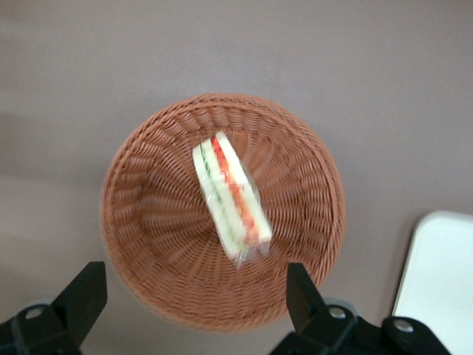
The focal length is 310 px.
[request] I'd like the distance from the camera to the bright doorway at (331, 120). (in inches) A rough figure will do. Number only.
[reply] Can't see any bright doorway.
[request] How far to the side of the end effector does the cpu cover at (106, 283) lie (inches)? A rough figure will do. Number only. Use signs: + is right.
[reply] Not found.
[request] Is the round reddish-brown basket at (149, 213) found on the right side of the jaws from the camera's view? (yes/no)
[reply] No.
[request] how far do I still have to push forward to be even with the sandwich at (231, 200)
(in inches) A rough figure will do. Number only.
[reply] 6
